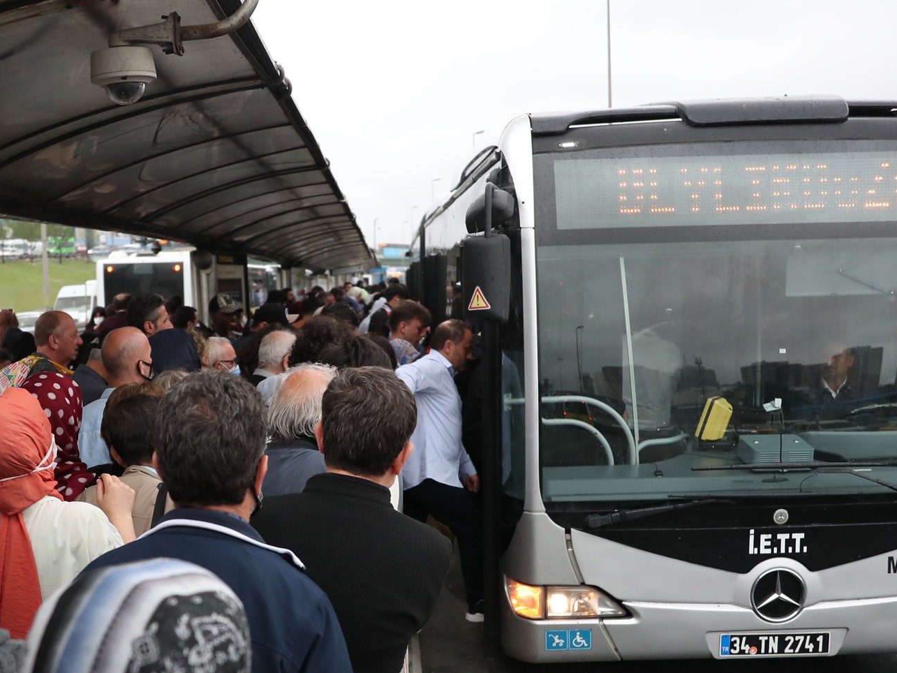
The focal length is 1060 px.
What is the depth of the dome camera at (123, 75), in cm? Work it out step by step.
Edge pixels: (90, 75), (156, 75)
Real size ≈ 28.2 cm
Apparent size = 156 - 90 = 66 px
Depth = focal length × real size / apparent size = 1060 × 28.2 / 66 = 452.9 cm
